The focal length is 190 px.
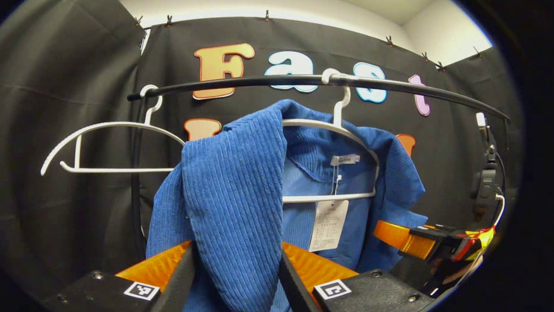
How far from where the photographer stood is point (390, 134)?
0.817ft

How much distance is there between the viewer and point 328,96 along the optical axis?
0.771 meters

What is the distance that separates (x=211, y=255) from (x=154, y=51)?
1095 mm

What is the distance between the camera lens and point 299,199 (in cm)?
21.6

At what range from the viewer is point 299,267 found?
0.096 meters

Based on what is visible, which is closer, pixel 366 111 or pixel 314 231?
pixel 314 231

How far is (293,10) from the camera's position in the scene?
83.3 centimetres

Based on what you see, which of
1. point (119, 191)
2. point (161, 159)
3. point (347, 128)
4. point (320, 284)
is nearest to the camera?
point (320, 284)

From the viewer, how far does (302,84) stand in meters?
0.256

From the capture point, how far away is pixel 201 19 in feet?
2.413

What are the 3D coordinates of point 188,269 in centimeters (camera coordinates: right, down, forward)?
(-5.1, 8.3, 9.0)

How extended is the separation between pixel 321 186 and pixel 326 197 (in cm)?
2.0

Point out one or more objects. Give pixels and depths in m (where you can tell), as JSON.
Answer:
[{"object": "white hanger", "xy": [337, 115]}, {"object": "black rail", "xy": [273, 80], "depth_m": 0.258}, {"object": "blue corduroy shirt", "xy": [238, 195], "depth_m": 0.124}]

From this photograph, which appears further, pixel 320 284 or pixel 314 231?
pixel 314 231

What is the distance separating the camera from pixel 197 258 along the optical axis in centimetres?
11.4

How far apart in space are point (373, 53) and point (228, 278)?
1.158 meters

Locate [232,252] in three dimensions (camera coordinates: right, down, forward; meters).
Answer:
(-0.027, 0.075, 0.113)

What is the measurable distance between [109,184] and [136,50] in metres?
0.794
